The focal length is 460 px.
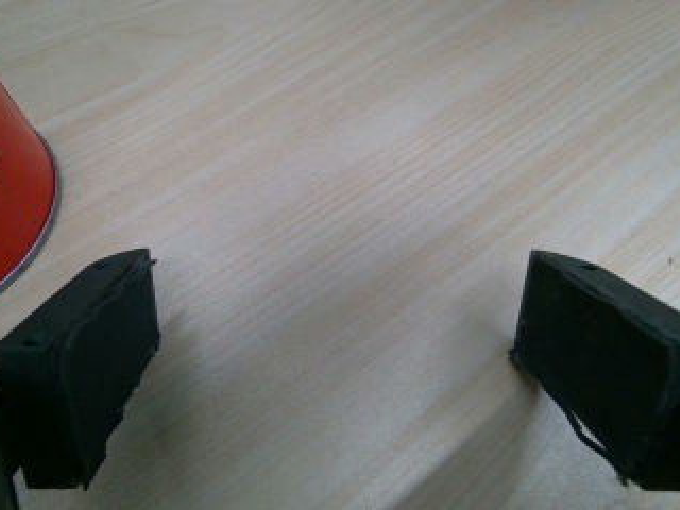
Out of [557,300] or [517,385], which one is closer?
[557,300]

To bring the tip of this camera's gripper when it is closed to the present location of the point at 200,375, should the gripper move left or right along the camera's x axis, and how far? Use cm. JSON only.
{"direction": "left", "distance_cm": 3.0}

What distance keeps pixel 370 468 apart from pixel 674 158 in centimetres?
12.0

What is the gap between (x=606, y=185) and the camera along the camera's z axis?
0.428ft

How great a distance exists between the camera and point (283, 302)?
108mm

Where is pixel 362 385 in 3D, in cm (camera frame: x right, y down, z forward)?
(0.5, 2.8, 10.1)

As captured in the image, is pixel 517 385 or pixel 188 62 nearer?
pixel 517 385

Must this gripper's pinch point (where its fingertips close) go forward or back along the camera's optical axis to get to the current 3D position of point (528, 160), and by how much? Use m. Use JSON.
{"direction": "forward", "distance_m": 0.019}

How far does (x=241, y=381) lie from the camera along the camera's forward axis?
0.099 metres

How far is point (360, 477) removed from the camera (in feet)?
0.302

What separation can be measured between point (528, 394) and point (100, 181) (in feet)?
0.385

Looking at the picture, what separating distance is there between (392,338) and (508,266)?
1.39 inches

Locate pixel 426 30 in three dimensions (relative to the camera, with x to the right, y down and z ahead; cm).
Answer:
(2.8, -7.5, 15.6)

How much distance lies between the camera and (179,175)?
0.401ft

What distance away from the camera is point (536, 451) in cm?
9.7

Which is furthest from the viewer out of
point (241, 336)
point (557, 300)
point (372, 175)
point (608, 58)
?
point (608, 58)

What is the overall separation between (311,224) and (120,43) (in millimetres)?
93

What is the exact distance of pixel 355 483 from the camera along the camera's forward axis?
0.300 ft

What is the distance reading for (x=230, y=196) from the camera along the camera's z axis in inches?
4.73

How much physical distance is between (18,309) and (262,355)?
0.059 m

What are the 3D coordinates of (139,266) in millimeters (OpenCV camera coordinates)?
(-37, 2, 81)

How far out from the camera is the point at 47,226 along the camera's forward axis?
111mm

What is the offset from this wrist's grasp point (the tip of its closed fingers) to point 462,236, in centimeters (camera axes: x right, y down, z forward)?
(3.1, -1.2, 0.6)

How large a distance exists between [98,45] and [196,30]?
0.105 ft

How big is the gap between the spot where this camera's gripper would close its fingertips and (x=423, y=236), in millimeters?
25

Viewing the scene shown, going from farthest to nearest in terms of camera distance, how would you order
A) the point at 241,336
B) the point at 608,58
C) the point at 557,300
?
the point at 608,58, the point at 241,336, the point at 557,300

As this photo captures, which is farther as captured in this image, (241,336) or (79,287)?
(241,336)
